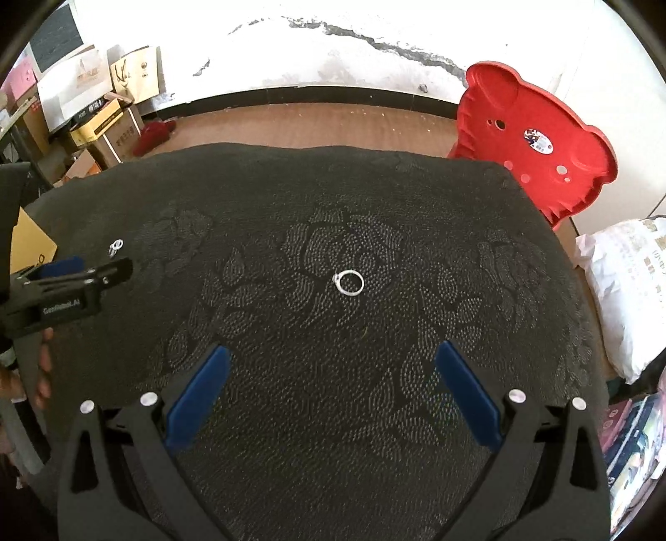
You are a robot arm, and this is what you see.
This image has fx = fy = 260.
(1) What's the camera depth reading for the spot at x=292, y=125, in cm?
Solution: ~106.0 centimetres.
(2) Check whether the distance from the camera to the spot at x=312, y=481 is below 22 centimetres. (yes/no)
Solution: Yes.
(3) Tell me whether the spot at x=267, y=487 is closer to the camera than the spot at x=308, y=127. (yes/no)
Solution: Yes.
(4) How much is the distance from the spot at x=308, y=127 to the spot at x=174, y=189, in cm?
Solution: ~100.8 centimetres.
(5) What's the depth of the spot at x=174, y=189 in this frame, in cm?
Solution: ~23.0 centimetres.
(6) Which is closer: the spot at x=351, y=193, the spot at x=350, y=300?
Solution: The spot at x=350, y=300.
